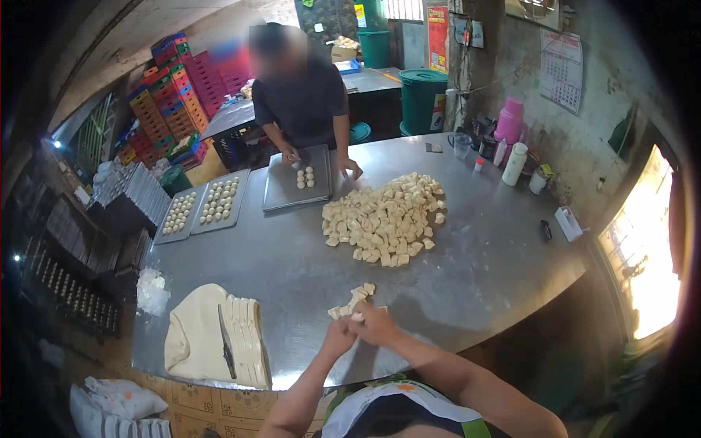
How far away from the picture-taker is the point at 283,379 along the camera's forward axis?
1.945 ft

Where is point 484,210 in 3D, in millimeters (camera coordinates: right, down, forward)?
(665, -56, 913)

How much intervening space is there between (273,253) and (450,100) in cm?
145.7

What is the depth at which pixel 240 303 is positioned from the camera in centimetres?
74.4

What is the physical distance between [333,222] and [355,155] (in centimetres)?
47.2

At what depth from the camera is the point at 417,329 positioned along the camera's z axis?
0.66 metres

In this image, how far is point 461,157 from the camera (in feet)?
3.72

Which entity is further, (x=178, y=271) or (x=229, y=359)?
(x=178, y=271)

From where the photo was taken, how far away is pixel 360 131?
1.91 meters

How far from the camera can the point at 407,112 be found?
169.9 cm

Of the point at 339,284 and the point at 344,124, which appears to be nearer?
the point at 339,284

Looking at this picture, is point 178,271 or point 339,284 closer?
point 339,284

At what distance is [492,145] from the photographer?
1.03 meters

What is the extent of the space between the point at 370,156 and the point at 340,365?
1.03m

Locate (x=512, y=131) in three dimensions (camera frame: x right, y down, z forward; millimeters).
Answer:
(909, -491, 885)

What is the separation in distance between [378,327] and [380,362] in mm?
226

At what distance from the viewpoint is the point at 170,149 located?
332.0 cm

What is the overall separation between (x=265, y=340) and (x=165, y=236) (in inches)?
38.33

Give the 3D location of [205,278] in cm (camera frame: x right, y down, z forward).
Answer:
(-63.9, 25.7, 87.3)

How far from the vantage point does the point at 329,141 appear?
1230mm

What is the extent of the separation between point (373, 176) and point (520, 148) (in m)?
0.80
